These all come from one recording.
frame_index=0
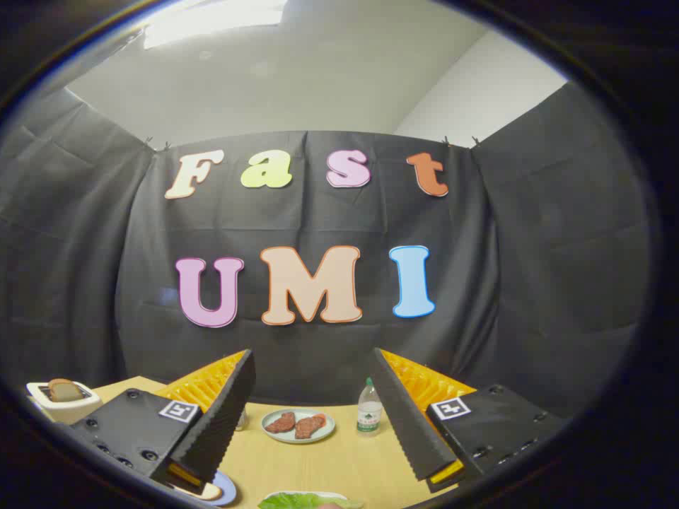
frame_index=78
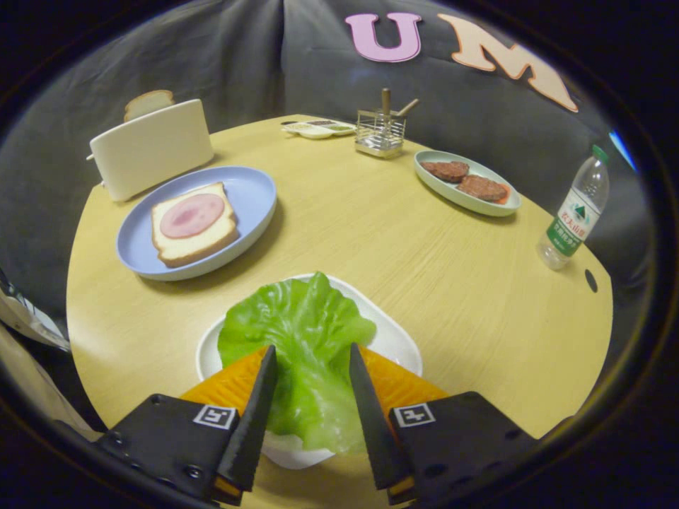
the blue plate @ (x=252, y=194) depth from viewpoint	27.5 cm.
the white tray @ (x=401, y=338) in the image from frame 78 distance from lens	16.6 cm.
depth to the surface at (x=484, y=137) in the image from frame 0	100.4 cm.
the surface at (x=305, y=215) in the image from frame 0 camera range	89.4 cm.
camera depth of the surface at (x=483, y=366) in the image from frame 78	15.5 cm.
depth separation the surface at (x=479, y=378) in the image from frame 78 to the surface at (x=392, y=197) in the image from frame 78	17.0 cm.
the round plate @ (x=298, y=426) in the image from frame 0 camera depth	44.8 cm.
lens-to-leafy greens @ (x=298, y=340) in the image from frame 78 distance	14.1 cm.
